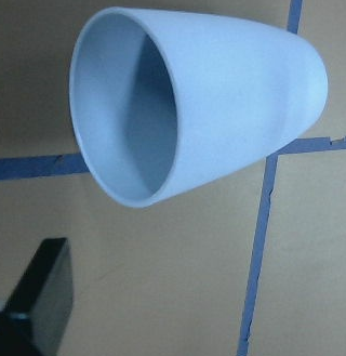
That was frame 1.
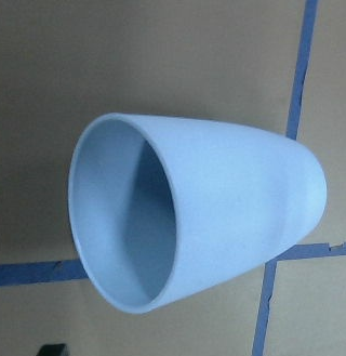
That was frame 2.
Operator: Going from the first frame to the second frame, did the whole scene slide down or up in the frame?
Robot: down
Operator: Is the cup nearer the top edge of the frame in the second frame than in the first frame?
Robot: no
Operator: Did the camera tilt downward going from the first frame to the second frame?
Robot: no
